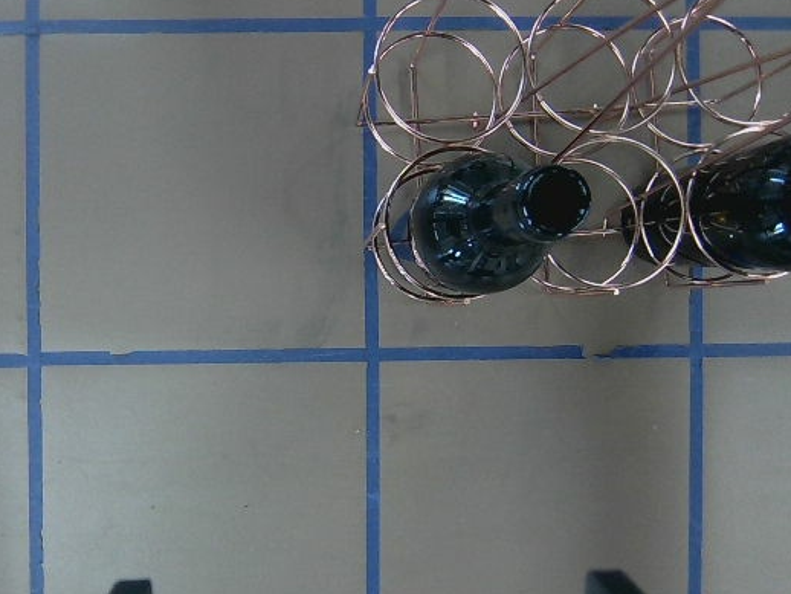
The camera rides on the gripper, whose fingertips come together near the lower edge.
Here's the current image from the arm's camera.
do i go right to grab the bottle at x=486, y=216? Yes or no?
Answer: yes
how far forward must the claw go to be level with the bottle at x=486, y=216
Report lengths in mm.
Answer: 163
